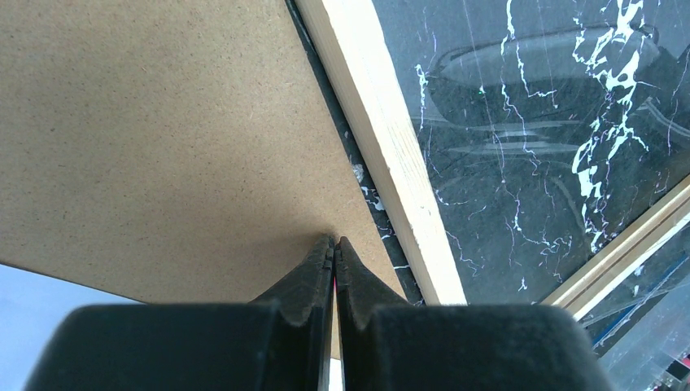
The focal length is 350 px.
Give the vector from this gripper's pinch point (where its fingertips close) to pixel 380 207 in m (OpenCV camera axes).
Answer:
(0.020, -0.014, 0.004)

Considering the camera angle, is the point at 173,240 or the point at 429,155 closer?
the point at 173,240

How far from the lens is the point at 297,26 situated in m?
0.106

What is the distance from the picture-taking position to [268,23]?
0.334 ft

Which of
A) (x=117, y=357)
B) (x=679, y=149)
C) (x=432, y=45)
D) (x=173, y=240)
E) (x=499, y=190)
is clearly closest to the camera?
(x=117, y=357)

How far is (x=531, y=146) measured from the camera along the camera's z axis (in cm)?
19.1

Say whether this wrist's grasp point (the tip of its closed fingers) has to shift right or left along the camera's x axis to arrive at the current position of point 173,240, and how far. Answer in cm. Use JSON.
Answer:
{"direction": "left", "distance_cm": 5.2}

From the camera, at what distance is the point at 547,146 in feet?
0.648

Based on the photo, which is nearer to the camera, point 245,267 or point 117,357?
point 117,357

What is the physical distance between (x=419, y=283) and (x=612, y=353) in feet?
1.416

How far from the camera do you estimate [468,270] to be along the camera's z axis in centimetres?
21.5

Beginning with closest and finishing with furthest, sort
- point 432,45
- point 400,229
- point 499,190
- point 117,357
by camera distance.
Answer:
point 117,357 < point 432,45 < point 400,229 < point 499,190

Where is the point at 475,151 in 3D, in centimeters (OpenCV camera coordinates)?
(6.8, -2.4, 17.3)

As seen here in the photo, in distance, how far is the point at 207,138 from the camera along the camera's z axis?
0.347 feet

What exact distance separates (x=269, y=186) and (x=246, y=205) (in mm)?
10

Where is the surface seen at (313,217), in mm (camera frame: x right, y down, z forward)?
(-10, 7, 137)

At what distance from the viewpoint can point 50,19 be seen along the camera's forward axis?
0.270 feet

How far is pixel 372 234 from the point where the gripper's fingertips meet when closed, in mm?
19

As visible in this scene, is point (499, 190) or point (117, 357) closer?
point (117, 357)

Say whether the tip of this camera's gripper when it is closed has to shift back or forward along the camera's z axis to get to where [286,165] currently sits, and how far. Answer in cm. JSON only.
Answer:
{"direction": "back", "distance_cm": 2.8}

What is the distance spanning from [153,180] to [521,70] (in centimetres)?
16.2

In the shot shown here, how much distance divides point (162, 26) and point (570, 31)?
7.05 inches

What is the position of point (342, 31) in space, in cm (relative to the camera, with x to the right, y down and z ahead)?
(0.1, -5.1, 10.7)

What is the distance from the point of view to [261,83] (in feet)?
0.350

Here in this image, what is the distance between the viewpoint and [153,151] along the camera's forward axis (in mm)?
101

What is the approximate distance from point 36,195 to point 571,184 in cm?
26.9

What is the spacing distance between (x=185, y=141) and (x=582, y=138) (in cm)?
22.1
